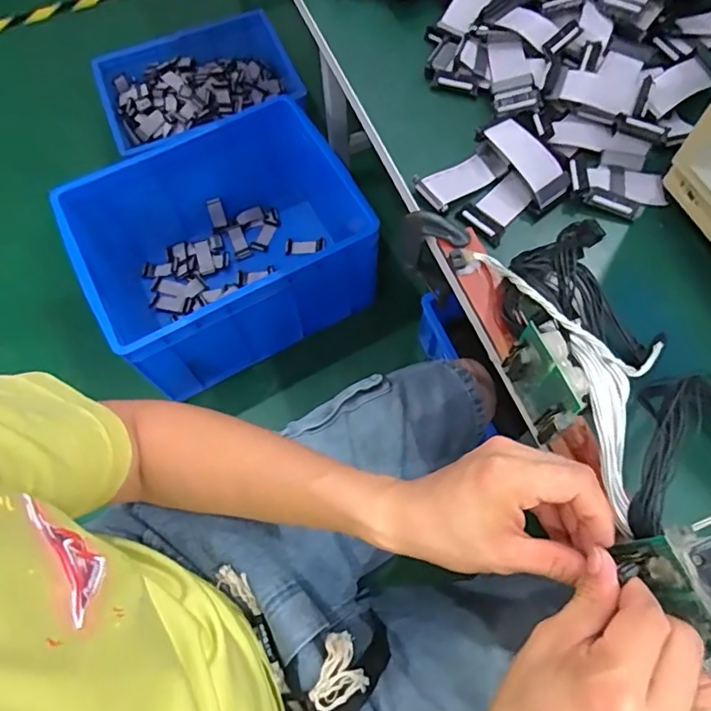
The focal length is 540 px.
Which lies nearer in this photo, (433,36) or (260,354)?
(433,36)

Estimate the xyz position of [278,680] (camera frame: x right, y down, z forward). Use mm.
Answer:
(-62, 262, 439)

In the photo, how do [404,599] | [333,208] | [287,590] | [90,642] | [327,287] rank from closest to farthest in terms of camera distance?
[90,642], [287,590], [404,599], [327,287], [333,208]

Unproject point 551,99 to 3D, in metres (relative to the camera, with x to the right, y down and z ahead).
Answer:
(0.175, -0.229, 0.485)

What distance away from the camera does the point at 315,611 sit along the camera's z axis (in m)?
0.432

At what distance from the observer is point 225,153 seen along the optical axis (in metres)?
1.232

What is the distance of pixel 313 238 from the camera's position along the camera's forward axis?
1.383 m

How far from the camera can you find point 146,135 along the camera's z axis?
1.451 metres

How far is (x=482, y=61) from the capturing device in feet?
1.674

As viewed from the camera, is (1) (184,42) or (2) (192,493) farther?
(1) (184,42)

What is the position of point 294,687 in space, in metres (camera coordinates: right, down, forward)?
(-0.047, 0.255, 0.417)

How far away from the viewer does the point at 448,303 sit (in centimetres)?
124.2

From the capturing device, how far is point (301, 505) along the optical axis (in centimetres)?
38.0

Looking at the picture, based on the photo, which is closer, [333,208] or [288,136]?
[288,136]

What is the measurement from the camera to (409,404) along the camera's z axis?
604mm

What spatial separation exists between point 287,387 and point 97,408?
2.777 ft

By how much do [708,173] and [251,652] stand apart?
489mm

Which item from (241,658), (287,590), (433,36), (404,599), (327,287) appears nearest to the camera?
(241,658)

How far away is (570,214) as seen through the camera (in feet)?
1.526

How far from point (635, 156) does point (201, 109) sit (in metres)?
1.232

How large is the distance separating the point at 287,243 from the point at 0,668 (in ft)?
4.052

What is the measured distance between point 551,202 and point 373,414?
28.0 cm

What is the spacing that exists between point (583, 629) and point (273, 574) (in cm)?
24.6
